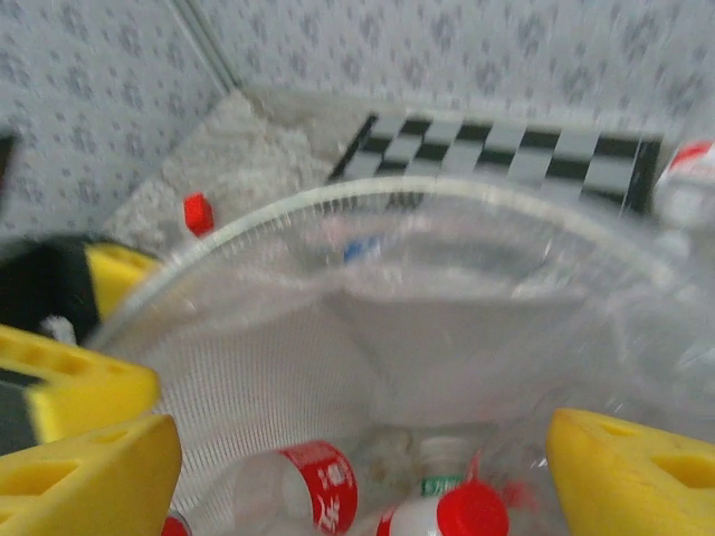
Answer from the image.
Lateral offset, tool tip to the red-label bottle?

left by 0.025 metres

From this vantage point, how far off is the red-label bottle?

~0.281 metres

